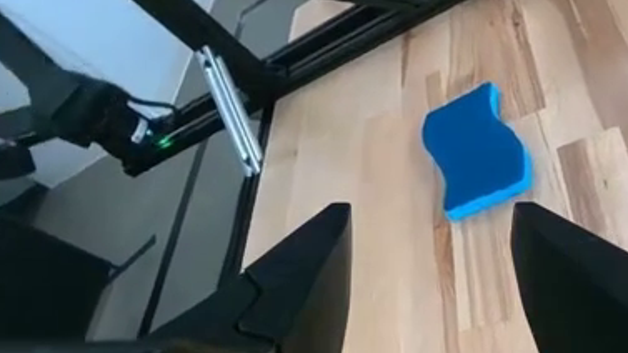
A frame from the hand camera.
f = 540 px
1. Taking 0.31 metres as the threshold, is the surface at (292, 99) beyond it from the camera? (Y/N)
Y.
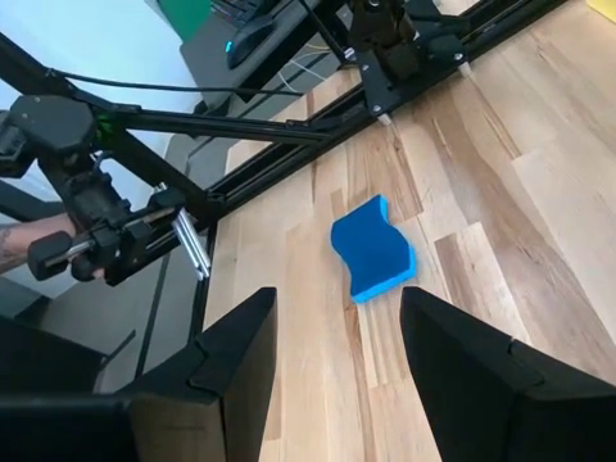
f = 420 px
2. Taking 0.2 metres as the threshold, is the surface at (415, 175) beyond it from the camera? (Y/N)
Y.
